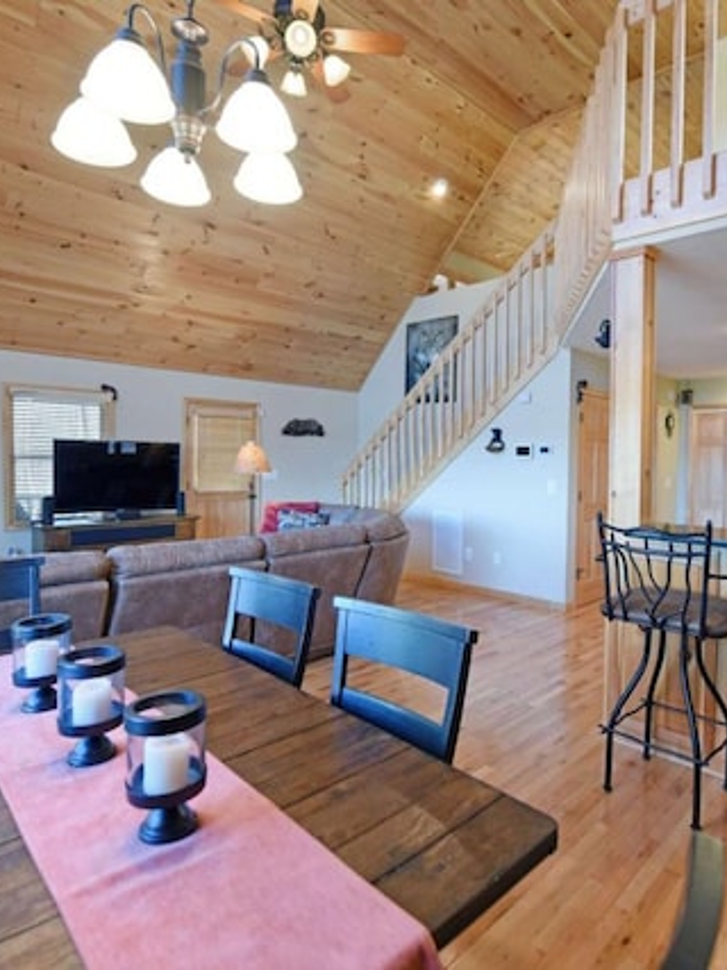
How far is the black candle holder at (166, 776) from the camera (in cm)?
94.9
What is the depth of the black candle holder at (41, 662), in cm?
143.5
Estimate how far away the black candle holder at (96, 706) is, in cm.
118.9
